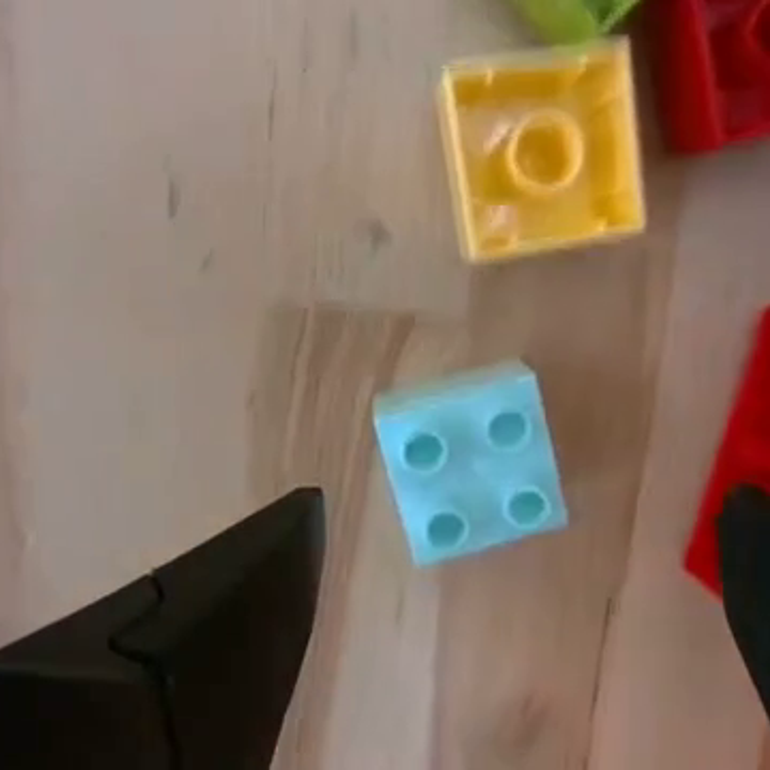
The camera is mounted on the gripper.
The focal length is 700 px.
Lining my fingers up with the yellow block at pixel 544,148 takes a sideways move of 0.5 cm right.
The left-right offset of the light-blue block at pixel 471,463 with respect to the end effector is 0.7 cm left.
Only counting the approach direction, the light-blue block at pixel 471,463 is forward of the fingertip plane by 2.2 cm.
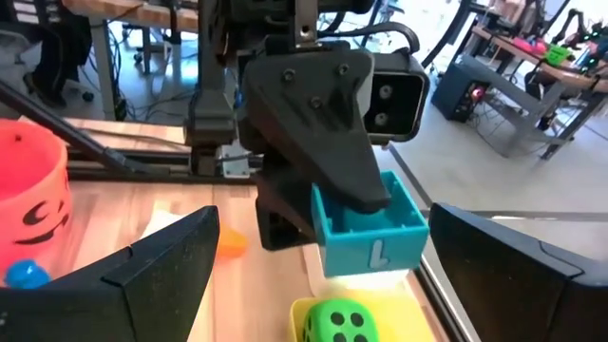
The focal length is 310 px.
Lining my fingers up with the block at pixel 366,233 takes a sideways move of 0.9 cm right.
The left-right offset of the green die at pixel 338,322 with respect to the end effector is 3.3 cm right.
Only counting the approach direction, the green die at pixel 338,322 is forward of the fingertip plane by 18.3 cm.
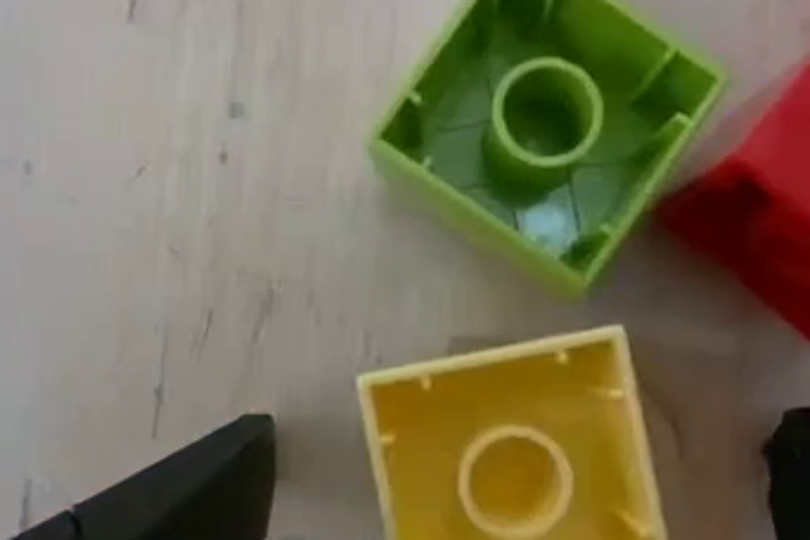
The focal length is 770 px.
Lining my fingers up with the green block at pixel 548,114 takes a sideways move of 0.3 cm right.
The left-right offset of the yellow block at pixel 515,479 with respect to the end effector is 0.2 cm left.
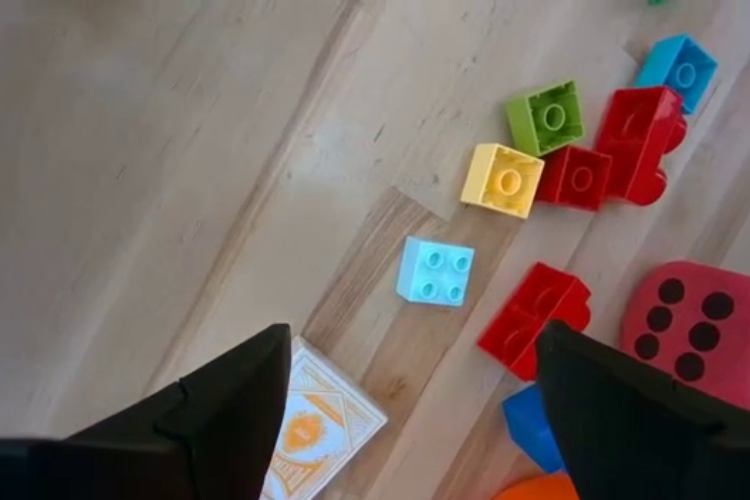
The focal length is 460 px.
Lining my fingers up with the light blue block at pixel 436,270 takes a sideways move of 2.4 cm right.
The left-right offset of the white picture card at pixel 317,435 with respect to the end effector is 3.7 cm left.
